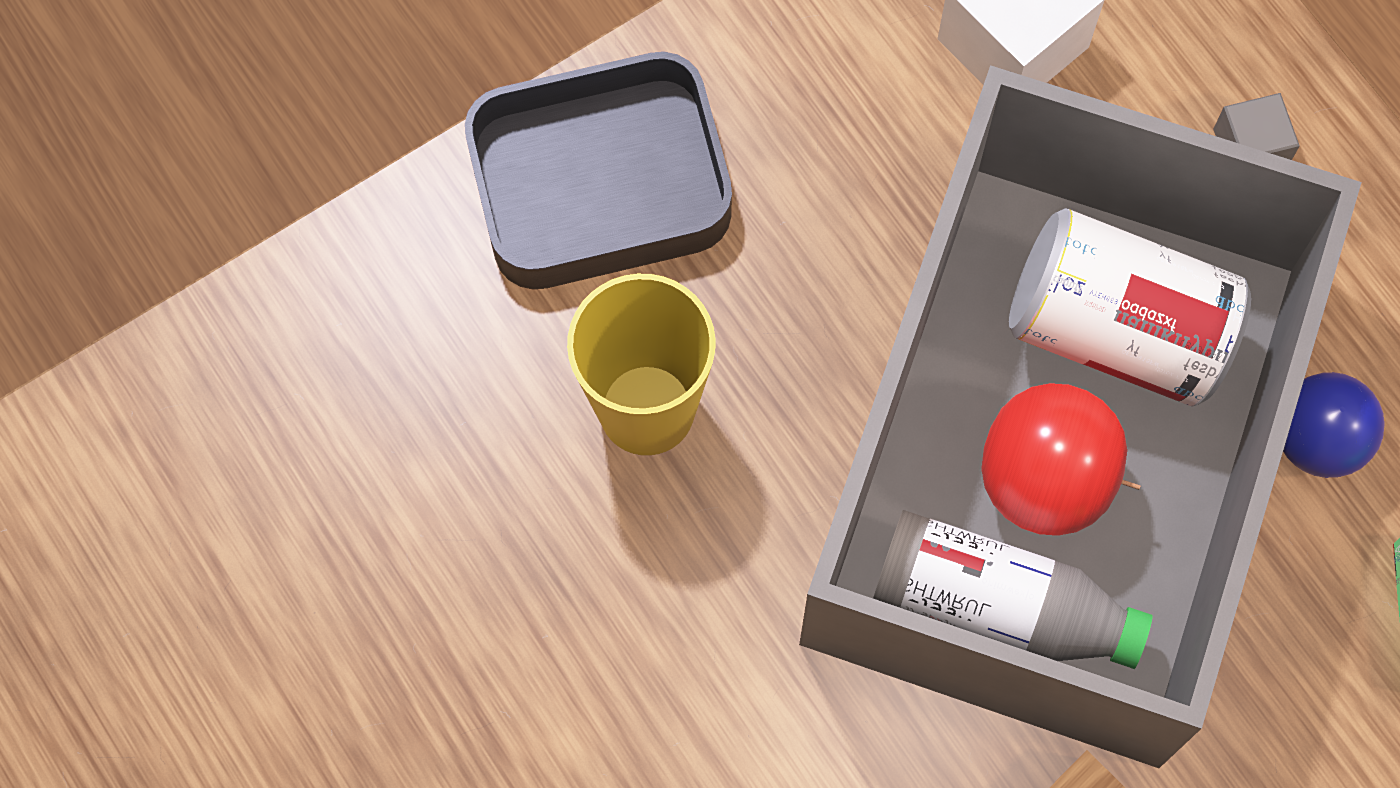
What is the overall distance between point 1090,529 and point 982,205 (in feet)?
0.642

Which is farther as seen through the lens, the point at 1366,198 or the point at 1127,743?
the point at 1366,198

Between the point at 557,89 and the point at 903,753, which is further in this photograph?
the point at 557,89

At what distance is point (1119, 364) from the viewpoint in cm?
131.2

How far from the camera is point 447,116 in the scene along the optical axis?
2173mm

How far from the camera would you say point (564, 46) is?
2.192m

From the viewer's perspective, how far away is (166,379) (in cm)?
138.1

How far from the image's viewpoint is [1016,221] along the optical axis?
1.404 metres

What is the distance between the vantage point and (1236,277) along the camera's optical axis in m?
1.320

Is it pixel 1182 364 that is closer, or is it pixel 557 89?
pixel 1182 364

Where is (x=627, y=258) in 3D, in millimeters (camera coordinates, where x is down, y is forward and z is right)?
(-75, 1383, -40)

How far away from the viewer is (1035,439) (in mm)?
1284

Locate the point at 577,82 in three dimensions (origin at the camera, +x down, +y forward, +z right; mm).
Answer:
(-176, 1407, -69)

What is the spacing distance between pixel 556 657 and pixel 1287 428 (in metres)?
0.400

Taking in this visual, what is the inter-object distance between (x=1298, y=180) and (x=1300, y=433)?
0.136 metres

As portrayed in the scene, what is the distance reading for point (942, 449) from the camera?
4.472ft

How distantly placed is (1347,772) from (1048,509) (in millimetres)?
214

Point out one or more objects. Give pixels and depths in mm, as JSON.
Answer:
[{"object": "can", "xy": [1130, 308], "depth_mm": 1294}, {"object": "cup", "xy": [642, 359], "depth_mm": 1368}]
